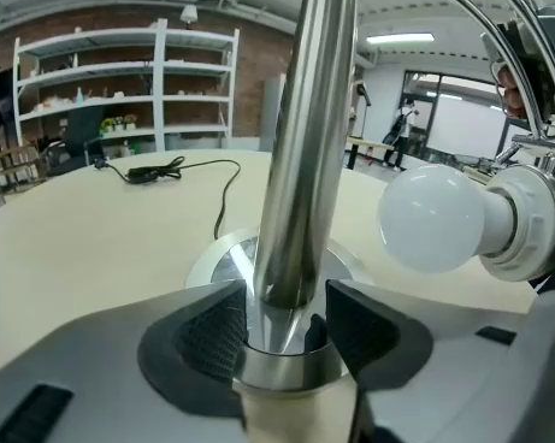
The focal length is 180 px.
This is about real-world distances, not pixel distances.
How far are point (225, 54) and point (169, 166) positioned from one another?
3.102 m

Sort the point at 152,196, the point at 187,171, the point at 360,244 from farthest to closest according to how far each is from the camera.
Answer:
the point at 187,171
the point at 152,196
the point at 360,244

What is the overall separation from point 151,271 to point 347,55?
9.35 inches

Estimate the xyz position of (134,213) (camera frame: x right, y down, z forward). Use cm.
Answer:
(-20.5, -0.5, 22.5)

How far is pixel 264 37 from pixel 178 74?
64.85 inches

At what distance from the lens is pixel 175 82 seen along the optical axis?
2.051 metres

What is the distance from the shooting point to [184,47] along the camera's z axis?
5.913 feet

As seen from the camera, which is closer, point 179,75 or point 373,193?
point 373,193

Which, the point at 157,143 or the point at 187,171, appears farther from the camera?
the point at 157,143

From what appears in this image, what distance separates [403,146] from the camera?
333.1 cm

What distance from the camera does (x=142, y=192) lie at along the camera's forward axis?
0.277 meters

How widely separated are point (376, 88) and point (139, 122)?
5.441 m

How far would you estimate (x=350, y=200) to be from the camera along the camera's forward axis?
325mm

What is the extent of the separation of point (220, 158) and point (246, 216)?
31.4 cm

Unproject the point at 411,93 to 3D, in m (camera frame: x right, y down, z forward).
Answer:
(3.301, -3.065, 3.085)

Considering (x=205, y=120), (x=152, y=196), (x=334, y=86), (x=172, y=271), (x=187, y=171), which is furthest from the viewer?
(x=205, y=120)

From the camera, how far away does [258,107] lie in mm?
2991

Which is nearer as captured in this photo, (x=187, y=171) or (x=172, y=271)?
(x=172, y=271)

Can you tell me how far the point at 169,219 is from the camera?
0.225 metres

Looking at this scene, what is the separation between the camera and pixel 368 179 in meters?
0.446

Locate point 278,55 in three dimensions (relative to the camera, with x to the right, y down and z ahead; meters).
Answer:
(-0.023, -3.058, 2.534)

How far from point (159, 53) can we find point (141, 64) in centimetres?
24.9

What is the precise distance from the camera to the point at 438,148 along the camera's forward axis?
3067mm
